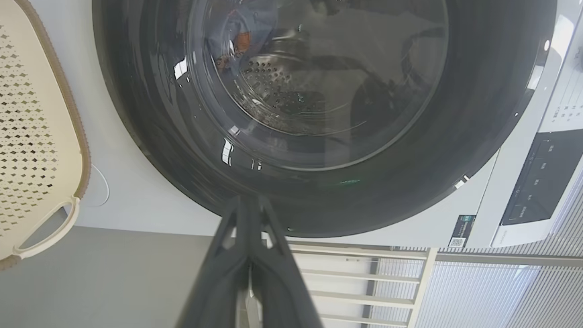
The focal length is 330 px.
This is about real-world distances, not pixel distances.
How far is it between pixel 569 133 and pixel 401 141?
19.9 centimetres

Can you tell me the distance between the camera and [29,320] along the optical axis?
0.48 meters

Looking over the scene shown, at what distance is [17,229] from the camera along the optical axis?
355mm

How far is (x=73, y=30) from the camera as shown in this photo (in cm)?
35.9

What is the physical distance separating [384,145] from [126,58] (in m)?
0.32

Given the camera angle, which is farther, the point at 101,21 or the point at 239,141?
the point at 239,141

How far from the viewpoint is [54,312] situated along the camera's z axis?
1.729ft

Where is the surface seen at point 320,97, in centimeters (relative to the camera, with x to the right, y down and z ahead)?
(3.6, -8.3, 41.0)

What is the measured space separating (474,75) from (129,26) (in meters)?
0.36

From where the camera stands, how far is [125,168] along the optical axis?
46.8cm

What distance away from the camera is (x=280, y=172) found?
1.404 feet

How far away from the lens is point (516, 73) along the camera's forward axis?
0.32 m

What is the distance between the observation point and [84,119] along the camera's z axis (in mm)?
427

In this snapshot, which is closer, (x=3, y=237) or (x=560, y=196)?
(x=3, y=237)

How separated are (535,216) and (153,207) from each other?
557 millimetres

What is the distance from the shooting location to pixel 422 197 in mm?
409

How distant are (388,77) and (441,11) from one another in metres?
0.08

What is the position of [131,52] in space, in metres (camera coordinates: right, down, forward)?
(-0.177, -0.122, 0.336)

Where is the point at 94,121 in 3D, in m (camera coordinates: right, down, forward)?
(-0.275, -0.059, 0.427)

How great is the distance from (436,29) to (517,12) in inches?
2.73
